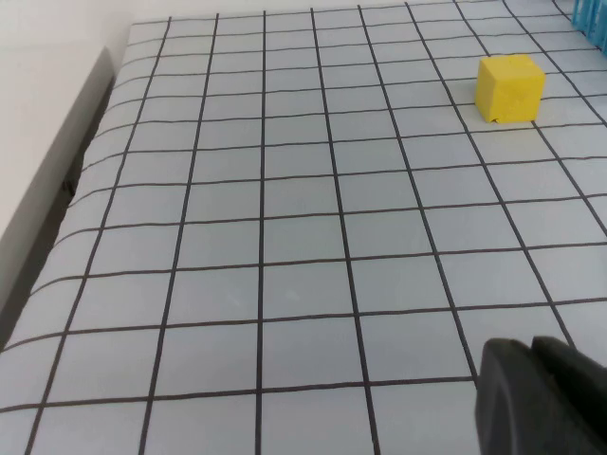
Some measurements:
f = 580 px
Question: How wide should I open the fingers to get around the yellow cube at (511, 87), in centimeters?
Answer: 5.0 centimeters

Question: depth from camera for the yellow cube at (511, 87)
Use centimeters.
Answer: 42.8 centimeters

